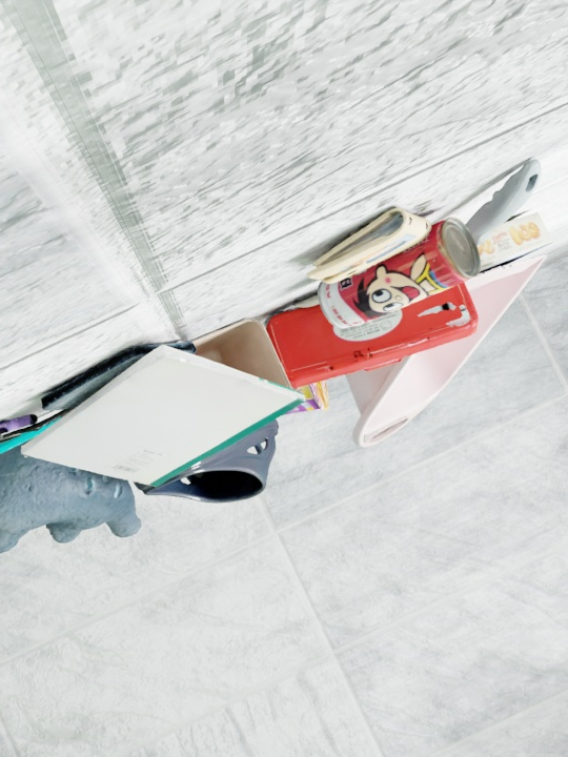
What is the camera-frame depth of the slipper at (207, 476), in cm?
108.2
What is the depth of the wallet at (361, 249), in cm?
72.7
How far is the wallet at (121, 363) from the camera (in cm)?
80.1
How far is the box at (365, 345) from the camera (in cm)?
96.0
